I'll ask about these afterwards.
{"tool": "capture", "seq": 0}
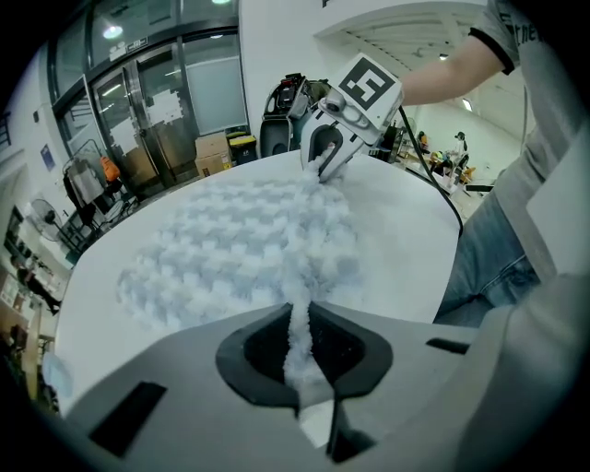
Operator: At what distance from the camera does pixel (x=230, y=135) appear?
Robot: ~2.17 m.
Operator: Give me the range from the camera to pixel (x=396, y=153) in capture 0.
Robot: ~3.50 m.
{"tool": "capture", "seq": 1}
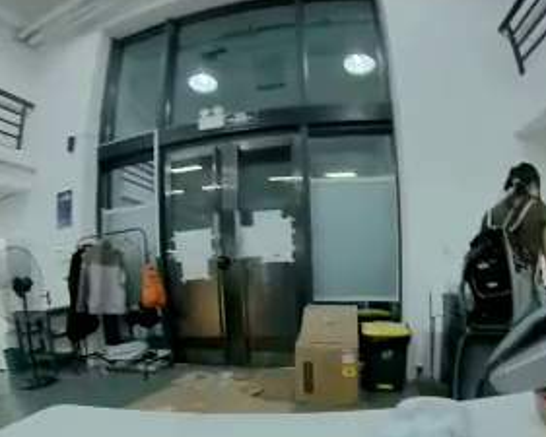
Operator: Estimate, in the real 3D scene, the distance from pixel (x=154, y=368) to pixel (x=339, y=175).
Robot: ~2.89 m.
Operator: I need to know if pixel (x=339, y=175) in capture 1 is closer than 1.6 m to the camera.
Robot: No.
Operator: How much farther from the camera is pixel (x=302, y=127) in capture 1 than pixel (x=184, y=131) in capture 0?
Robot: 1.56 m.
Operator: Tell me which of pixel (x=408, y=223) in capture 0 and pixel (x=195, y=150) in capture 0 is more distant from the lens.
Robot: Pixel (x=195, y=150) in capture 0.
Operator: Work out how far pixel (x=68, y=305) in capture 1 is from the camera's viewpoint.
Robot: ~3.12 m.
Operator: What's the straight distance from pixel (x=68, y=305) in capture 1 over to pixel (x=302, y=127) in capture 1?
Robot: ~3.40 m.
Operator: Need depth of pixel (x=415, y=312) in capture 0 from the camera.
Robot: ~0.12 m.
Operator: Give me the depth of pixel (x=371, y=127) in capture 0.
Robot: ~0.16 m.
